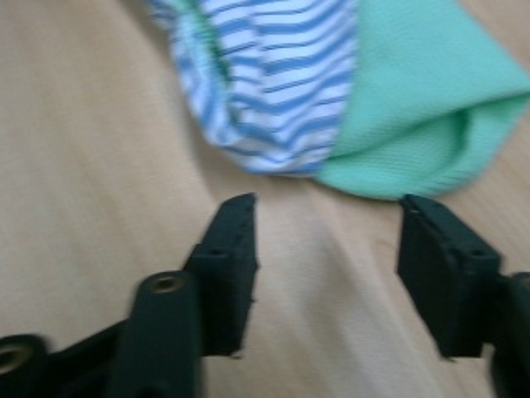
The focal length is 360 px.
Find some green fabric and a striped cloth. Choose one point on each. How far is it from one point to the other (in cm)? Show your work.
Green fabric: pixel (443, 92), depth ≈ 14.8 cm
Striped cloth: pixel (265, 52), depth ≈ 13.2 cm
Difference in the image plane ≈ 7.2 cm
Depth difference = 14.8 − 13.2 = 1.6 cm
Total distance = √(difference in the image plane² + depth difference²) = √(7.2² + 1.6²) = 7.4 cm
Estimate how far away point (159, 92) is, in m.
0.151
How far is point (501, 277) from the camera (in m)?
0.069
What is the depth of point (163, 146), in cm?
14.4
